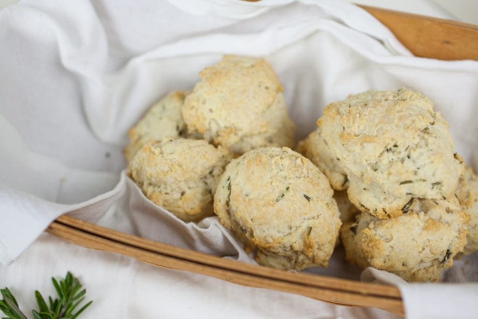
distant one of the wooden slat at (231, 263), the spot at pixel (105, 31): spot at pixel (105, 31)
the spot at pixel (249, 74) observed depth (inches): 15.6
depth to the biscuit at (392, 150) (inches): 13.1
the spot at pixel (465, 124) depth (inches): 15.7
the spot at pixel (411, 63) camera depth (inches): 15.5
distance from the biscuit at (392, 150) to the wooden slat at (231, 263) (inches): 3.8
